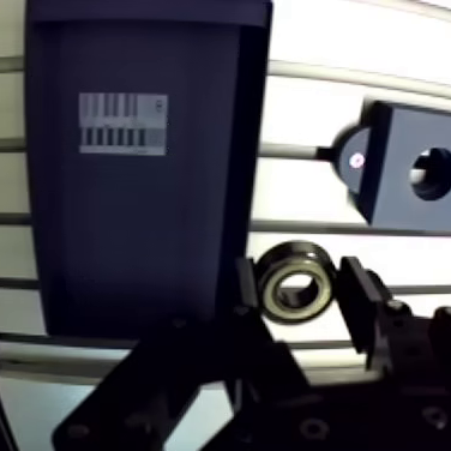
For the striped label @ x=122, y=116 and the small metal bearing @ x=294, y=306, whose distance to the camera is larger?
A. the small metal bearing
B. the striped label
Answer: B
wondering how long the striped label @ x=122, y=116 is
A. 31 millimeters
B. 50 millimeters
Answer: B
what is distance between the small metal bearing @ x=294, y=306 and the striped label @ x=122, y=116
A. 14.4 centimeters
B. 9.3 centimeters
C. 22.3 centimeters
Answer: A
